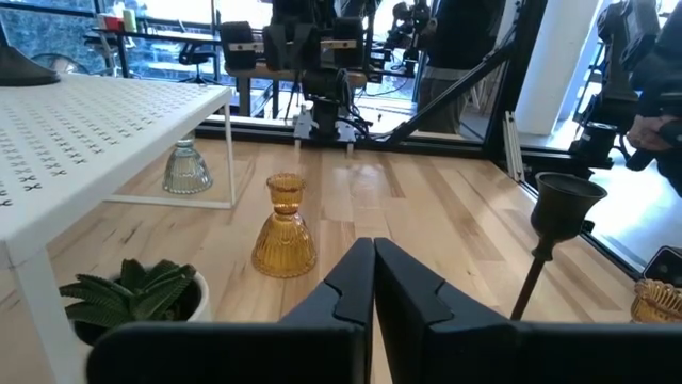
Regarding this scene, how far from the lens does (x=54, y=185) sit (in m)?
0.16

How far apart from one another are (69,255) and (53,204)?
266 mm

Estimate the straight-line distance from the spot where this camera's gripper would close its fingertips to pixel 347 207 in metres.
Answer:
0.40

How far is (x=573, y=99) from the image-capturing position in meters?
3.73

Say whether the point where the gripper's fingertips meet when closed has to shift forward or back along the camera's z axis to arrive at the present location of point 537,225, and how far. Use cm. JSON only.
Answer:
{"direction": "forward", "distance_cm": 7.9}

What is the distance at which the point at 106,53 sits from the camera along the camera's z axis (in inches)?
136.02

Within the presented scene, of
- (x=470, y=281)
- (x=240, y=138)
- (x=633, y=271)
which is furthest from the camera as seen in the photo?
(x=240, y=138)

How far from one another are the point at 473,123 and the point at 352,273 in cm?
80.8

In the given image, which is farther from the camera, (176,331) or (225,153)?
(225,153)

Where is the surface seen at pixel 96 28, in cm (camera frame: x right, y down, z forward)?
(-239.5, -162.1, 331.2)

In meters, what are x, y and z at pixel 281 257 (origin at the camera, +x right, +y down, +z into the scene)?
(-0.063, 0.063, 0.354)

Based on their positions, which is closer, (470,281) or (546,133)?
(470,281)

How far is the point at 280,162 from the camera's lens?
0.64 meters

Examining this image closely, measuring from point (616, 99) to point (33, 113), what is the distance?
36.76 inches

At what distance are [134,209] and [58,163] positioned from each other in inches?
11.16

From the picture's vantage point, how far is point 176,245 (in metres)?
0.38

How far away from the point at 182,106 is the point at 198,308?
0.19 m

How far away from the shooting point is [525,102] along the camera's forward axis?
3609 mm

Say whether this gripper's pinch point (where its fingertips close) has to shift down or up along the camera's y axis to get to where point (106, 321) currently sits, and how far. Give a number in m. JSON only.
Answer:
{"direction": "down", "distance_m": 0.050}

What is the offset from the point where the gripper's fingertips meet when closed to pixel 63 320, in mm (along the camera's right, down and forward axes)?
(-135, 37, 43)

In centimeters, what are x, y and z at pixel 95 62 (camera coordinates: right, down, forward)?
(-255.1, -136.9, 351.4)

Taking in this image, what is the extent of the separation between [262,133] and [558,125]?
4.07 metres

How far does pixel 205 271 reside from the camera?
0.35m

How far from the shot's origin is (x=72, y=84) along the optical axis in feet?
1.17

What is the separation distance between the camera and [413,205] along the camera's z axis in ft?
1.75

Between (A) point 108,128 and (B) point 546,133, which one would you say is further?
(B) point 546,133

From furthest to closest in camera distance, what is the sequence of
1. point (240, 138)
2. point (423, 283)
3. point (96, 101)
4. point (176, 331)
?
point (240, 138) > point (96, 101) > point (423, 283) > point (176, 331)
